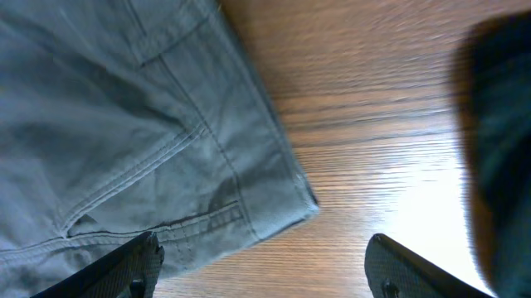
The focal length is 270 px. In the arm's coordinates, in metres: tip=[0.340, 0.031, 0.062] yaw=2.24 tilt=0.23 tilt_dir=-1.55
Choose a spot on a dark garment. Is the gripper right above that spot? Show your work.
Dark garment: pixel (502, 49)
Spot straight below the gripper: (280, 189)
Error right in the image ≈ 0.097 m
Error up in the image ≈ 0.069 m
Image right, in the arm's axes = (cos(yaw), sin(yaw)) = (cos(2.24), sin(2.24)) = (-0.620, 0.784)
Image up, in the arm's axes = (-sin(yaw), cos(yaw)) = (-0.784, -0.620)
Move = error right · image right + error up · image up = 0.097 · (-0.620, 0.784) + 0.069 · (-0.784, -0.620) = (-0.114, 0.033) m
Target = tip + move = (0.340, 0.031) + (-0.114, 0.033) = (0.226, 0.064) m
Length of the move = √((-0.114)² + 0.033²) = 0.119 m
Lined up (within 0.02 m)? 0.119 ≥ 0.02, so no
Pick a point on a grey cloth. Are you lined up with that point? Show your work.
Grey cloth: pixel (144, 146)
Spot straight below the gripper: (280, 189)
Error right in the image ≈ -0.080 m
Error up in the image ≈ 0.017 m
Image right, in the arm's axes = (cos(yaw), sin(yaw)) = (cos(2.24), sin(2.24)) = (-0.620, 0.784)
Image up, in the arm's axes = (-sin(yaw), cos(yaw)) = (-0.784, -0.620)
Move = error right · image right + error up · image up = -0.080 · (-0.620, 0.784) + 0.017 · (-0.784, -0.620) = (0.036, -0.073) m
Target = tip + move = (0.340, 0.031) + (0.036, -0.073) = (0.376, -0.042) m
Length of the move = √(0.036² + (-0.073)²) = 0.081 m
Lined up (within 0.02 m)? 0.081 ≥ 0.02, so no
